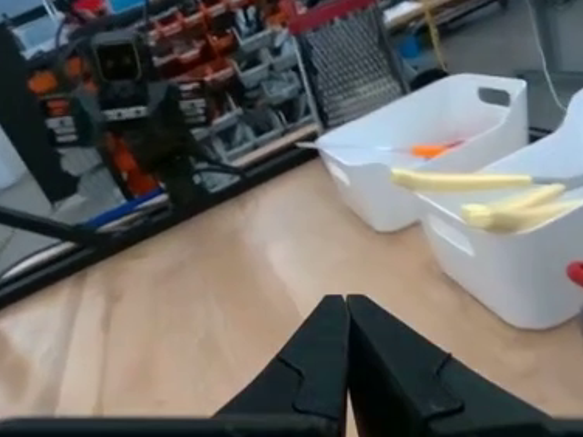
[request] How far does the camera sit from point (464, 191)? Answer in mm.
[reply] 373
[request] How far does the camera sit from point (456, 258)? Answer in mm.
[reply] 357
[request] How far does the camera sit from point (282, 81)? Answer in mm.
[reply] 2440
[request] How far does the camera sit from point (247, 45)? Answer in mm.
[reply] 2352
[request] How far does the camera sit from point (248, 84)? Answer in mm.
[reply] 2447
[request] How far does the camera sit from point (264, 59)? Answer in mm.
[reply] 2397
